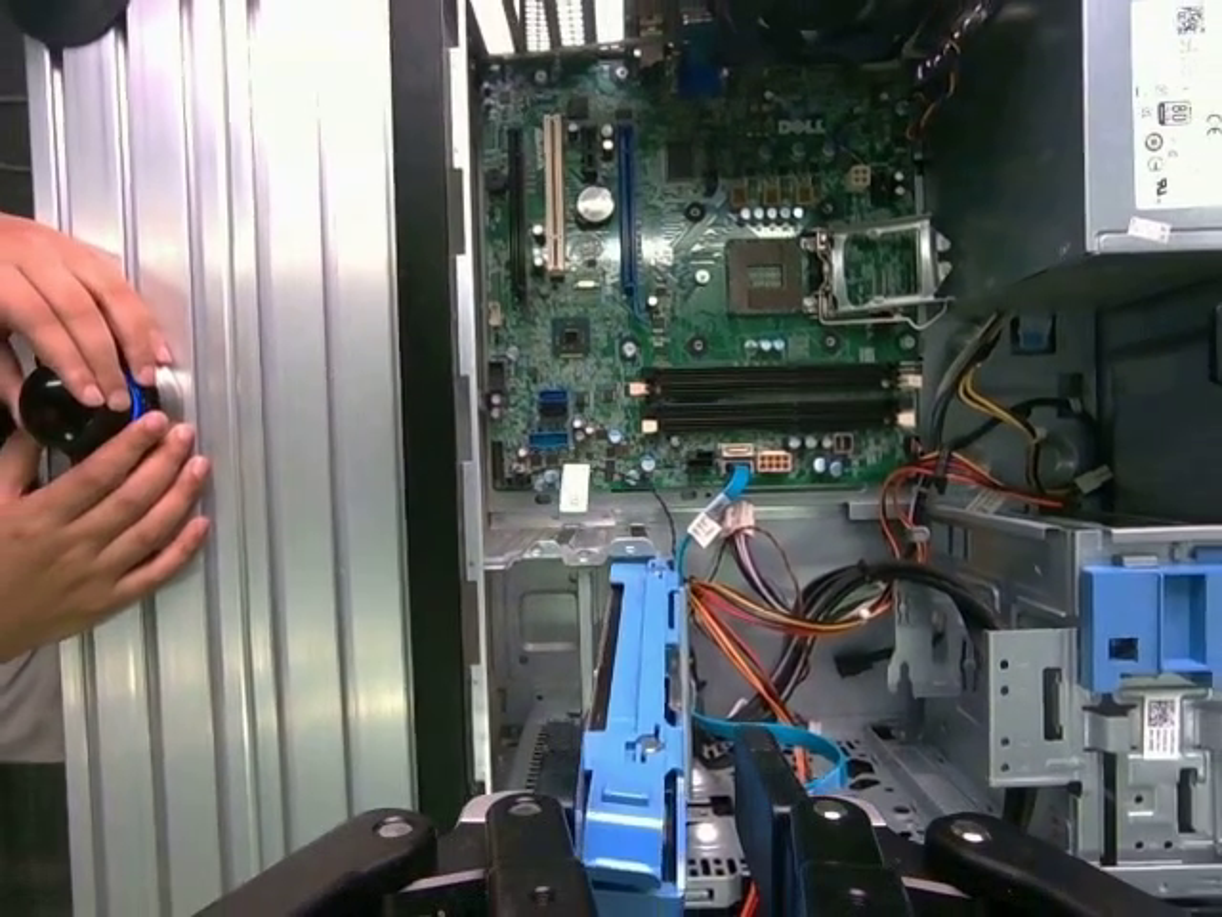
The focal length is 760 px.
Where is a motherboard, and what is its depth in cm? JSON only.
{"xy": [707, 268], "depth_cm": 42.8}
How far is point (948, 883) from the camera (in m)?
0.10
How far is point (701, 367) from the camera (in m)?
0.43
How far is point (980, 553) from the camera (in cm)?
36.3
